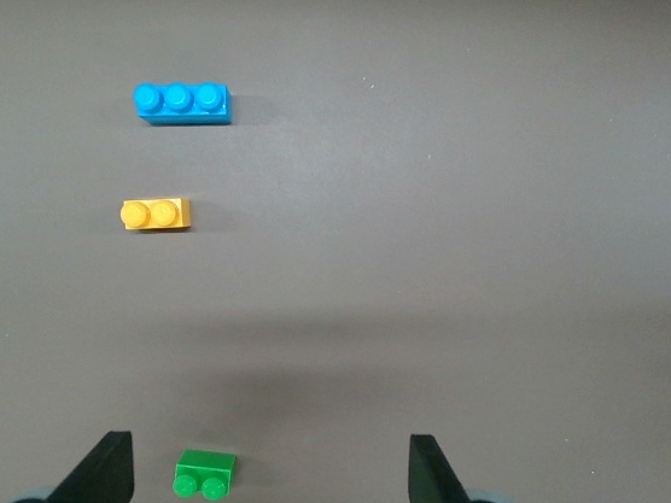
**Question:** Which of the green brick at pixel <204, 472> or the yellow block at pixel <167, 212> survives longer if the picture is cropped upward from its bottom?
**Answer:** The yellow block

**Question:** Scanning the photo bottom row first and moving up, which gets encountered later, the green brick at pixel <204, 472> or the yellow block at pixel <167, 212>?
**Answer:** The yellow block

